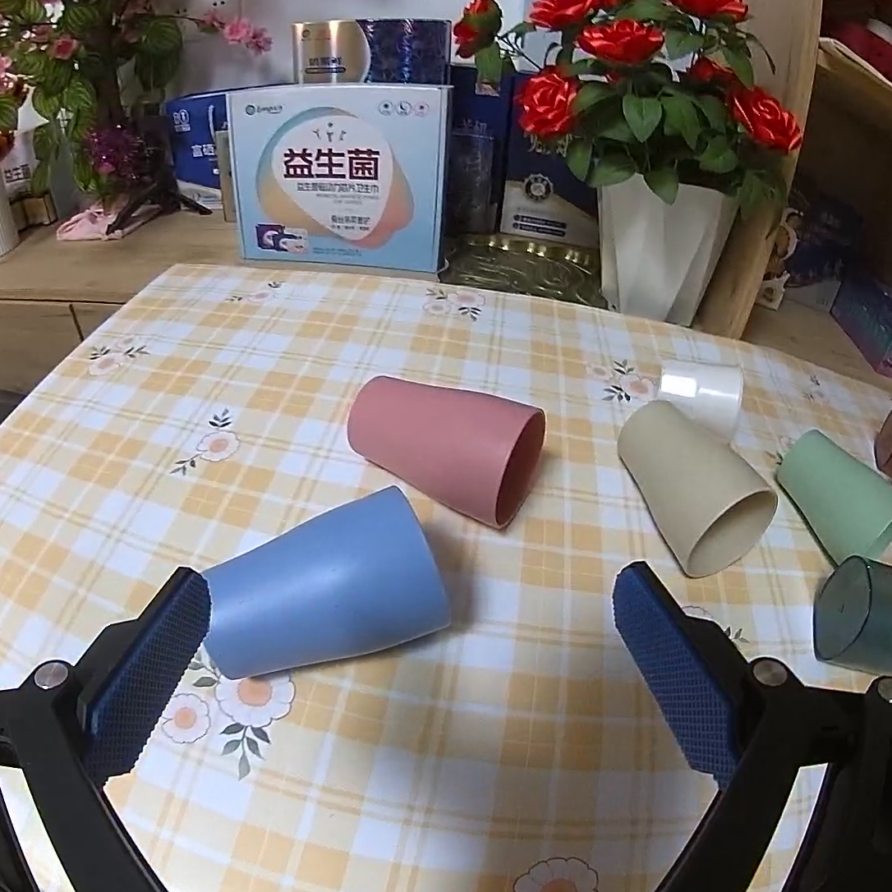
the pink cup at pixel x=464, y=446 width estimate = 6 centimeters.
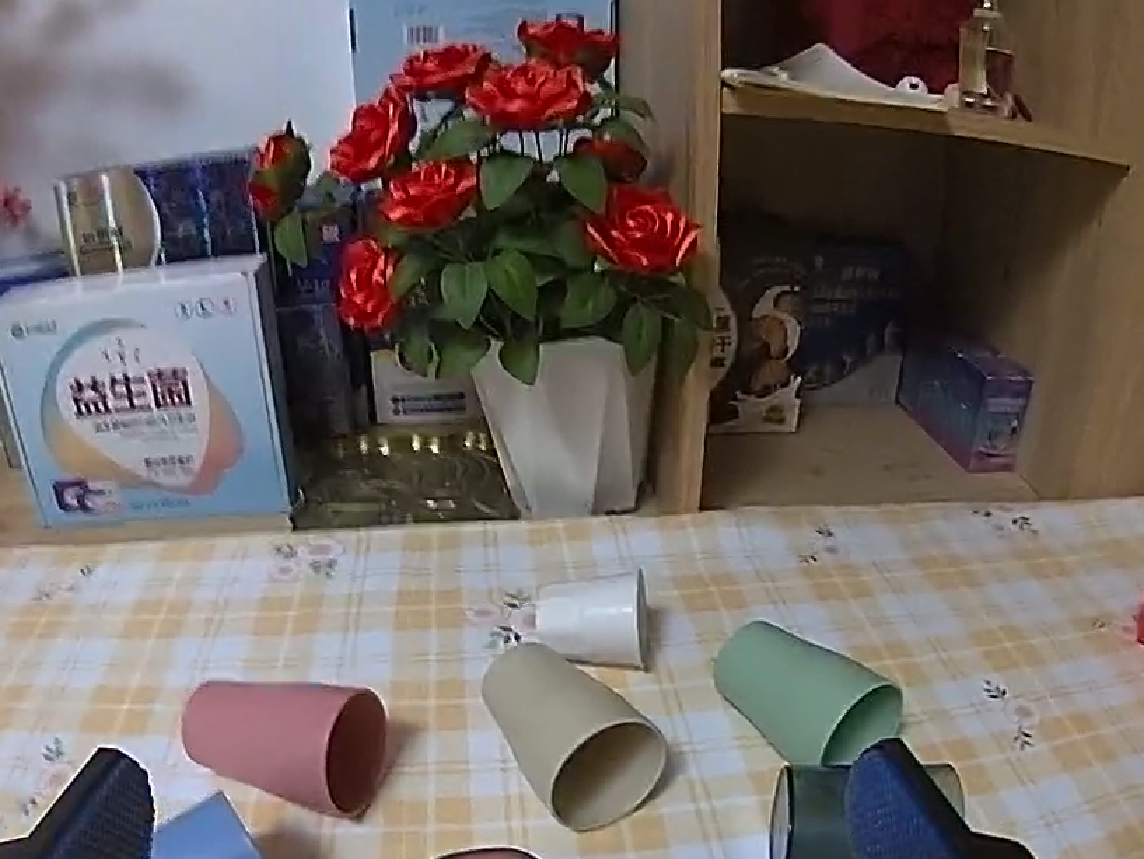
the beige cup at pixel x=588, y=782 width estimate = 6 centimeters.
